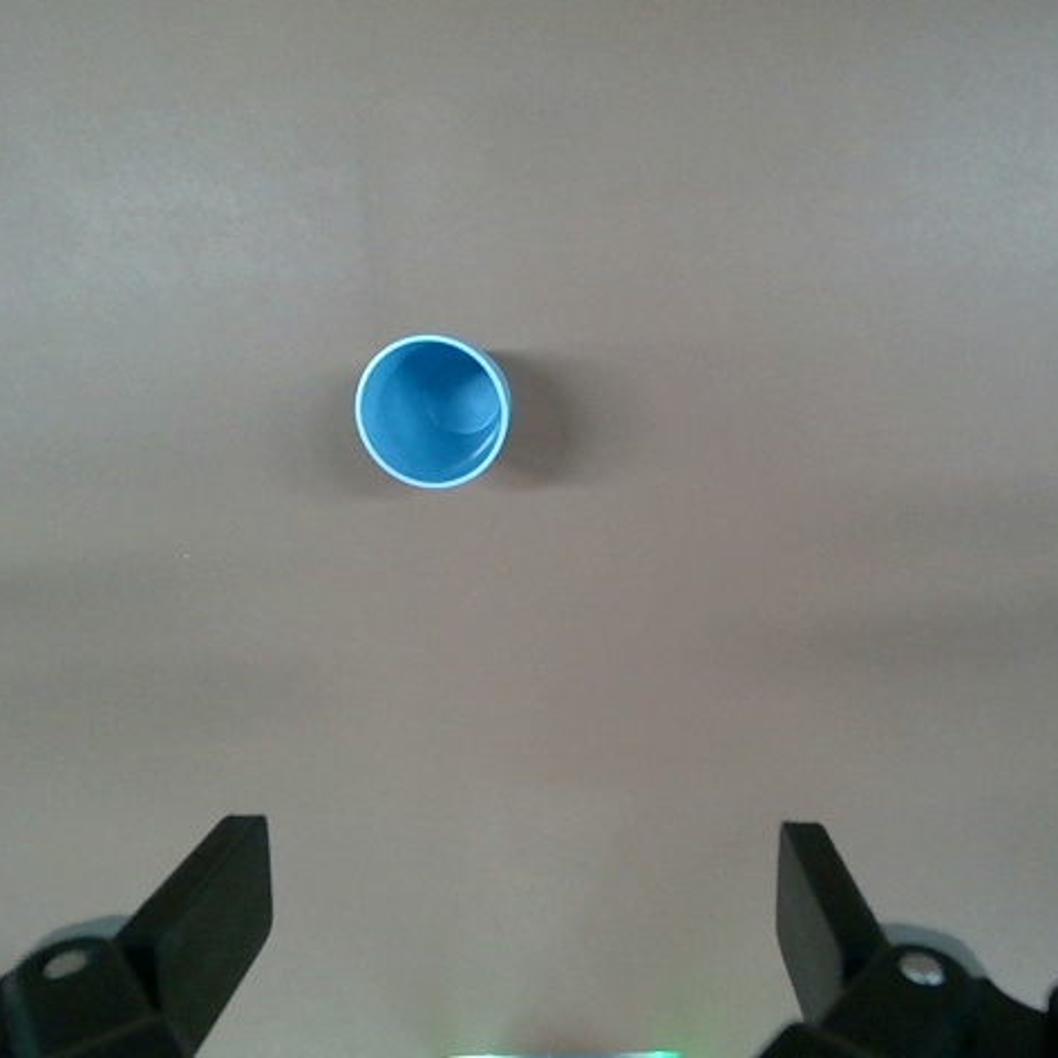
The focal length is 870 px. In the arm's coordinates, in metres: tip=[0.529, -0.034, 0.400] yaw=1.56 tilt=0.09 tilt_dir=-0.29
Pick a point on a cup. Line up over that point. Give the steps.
Cup: at (432, 397)
Spot straight below the gripper: (582, 490)
Error right in the picture ≈ -0.092 m
Error up in the picture ≈ 0.061 m
Picture right, in the arm's axes = (cos(yaw), sin(yaw)) = (cos(1.56), sin(1.56)) = (0.011, 1.000)
Picture up, in the arm's axes = (-sin(yaw), cos(yaw)) = (-1.000, 0.011)
Move = error right × picture right + error up × picture up = -0.092 × (0.011, 1.000) + 0.061 × (-1.000, 0.011) = (-0.062, -0.091) m
Goal = tip + move = (0.529, -0.034) + (-0.062, -0.091) = (0.467, -0.125) m
Distance to move = √((-0.062)² + (-0.091)²) = 0.110 m
Already lined up (within 0.02 m)? 0.110 ≥ 0.02, so no
